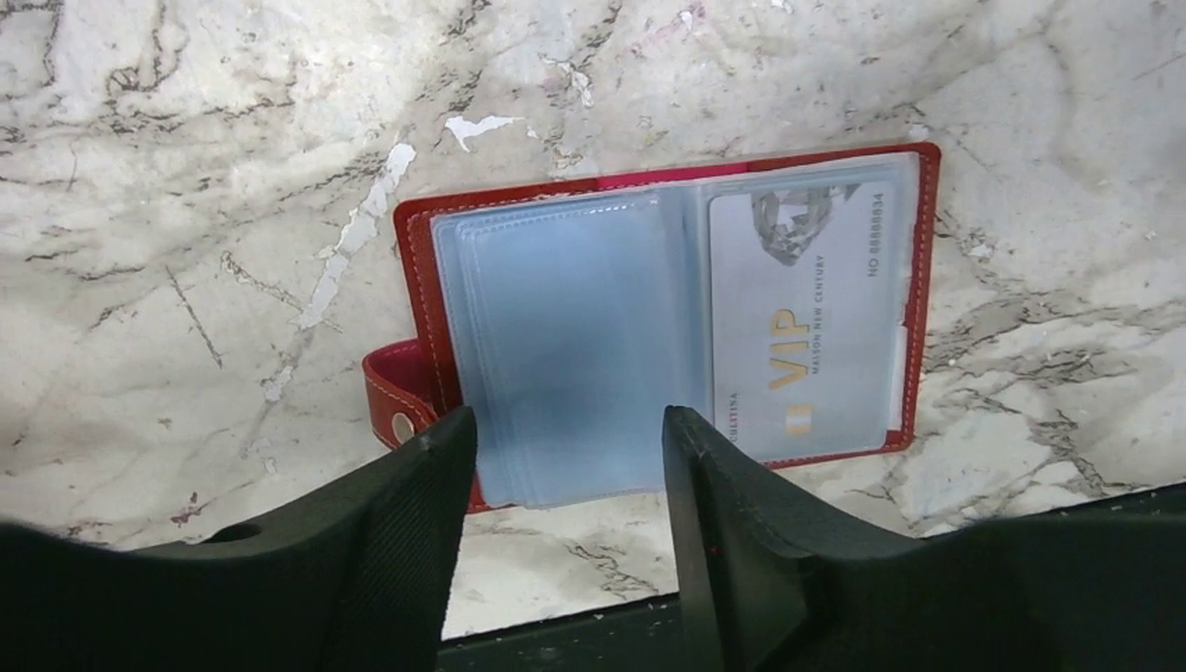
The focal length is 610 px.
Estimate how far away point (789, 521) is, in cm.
7.7
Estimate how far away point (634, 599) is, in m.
0.230
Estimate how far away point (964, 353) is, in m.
0.207
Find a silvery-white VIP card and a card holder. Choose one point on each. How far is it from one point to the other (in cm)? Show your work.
Silvery-white VIP card: pixel (804, 244), depth ≈ 17.6 cm
Card holder: pixel (624, 294), depth ≈ 17.5 cm
Offset across the image ≈ 5.5 cm
Depth offset = 17.6 − 17.5 = 0.1 cm
Total distance = √(offset across the image² + depth offset²) = √(5.5² + 0.1²) = 5.5 cm
